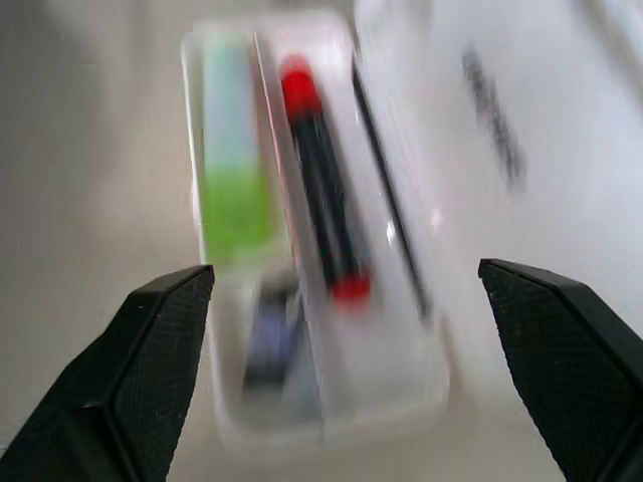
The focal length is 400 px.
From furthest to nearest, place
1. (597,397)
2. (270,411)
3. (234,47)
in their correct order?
1. (234,47)
2. (270,411)
3. (597,397)

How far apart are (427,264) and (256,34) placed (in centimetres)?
15.5

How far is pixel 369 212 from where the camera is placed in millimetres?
190

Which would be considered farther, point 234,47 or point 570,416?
point 234,47

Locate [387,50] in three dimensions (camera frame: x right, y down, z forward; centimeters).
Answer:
(3.5, -9.3, 19.3)

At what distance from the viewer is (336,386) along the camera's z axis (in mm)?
160

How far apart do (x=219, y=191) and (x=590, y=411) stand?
0.161 meters

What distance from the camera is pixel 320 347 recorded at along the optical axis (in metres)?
0.166

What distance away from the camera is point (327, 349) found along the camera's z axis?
0.544ft

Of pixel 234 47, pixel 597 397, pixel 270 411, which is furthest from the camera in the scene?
pixel 234 47

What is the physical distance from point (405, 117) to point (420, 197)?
4.4 cm

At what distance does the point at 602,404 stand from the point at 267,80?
204 millimetres

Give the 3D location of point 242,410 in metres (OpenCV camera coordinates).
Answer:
(-0.030, 0.069, 0.159)

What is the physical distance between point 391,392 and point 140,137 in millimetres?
177

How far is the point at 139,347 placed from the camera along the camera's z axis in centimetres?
6.2

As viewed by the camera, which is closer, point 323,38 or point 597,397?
point 597,397

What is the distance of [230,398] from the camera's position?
16.1 centimetres

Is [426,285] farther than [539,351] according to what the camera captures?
Yes

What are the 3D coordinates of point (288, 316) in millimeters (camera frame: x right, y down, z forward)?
(-12, 33, 171)

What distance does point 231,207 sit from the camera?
0.608 feet

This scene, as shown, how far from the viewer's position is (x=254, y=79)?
0.215 meters

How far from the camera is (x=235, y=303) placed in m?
0.175

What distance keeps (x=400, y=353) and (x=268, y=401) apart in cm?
5.7
